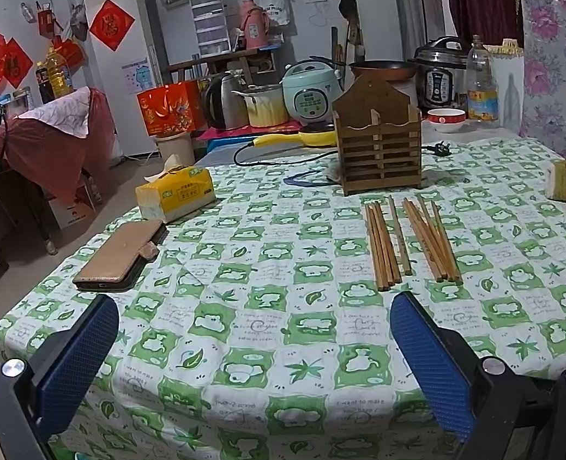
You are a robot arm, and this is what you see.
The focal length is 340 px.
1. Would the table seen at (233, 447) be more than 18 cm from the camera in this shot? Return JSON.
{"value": true}
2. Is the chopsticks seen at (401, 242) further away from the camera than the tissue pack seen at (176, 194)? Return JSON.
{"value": false}
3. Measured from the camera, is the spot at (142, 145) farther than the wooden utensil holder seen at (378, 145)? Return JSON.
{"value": true}
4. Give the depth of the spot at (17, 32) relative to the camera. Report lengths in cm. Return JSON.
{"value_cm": 173.7}
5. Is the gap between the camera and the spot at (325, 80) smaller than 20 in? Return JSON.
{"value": false}
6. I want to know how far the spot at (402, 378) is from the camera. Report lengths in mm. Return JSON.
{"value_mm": 226}
